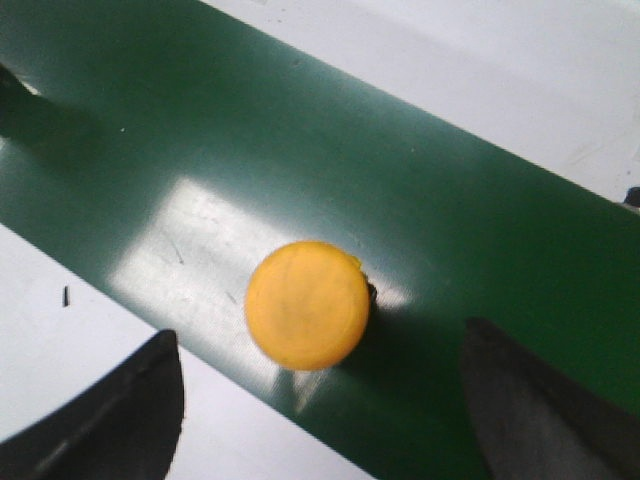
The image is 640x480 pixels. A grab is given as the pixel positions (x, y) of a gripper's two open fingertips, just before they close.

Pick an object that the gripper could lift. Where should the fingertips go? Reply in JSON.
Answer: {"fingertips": [[290, 398], [343, 224]]}

